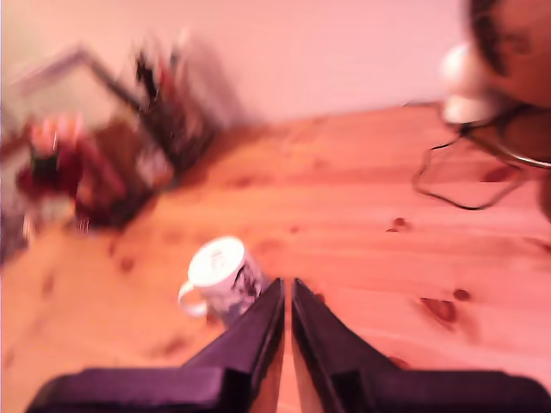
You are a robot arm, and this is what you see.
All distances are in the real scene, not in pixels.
Input: how far apart point (534,182) and point (29,137)
Round it. Write numbers in words.
Output: Thirty-two inches.
Input: What's the length of the vector from point (81,170) to point (42,16)? Round it. Write numbers in words.
Output: Seventeen inches.
Input: Does point (81,170) appear closer to the camera than point (42,16) in this picture?
Output: Yes.
Input: How much distance separates the camera from point (368,363)? Round it. Write numbers in words.
Output: Three inches.
Input: Depth estimate for point (534,182), please. Round it. Write numbers in words.
Output: Eighteen inches.
Input: How far off is point (29,137) from whoever took this picture? Round it. Write numbers in words.
Output: Twenty-nine inches.
